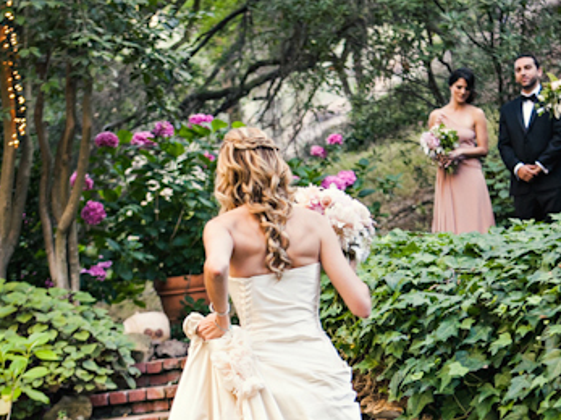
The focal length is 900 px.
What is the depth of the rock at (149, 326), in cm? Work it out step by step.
Opposite edges: (123, 325), (170, 327)
Physical size ≈ 38.4 cm
Size in the image = √((170 − 123)² + (327 − 325)²) = 47 px
Depth = focal length × physical size / size in the image = 900 × 38.4 / 47 = 735.3 cm
